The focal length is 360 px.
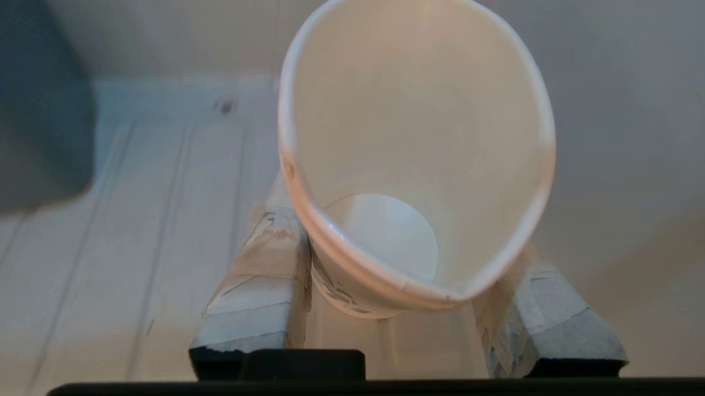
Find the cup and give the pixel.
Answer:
(418, 137)

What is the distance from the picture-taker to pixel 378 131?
14.6 cm
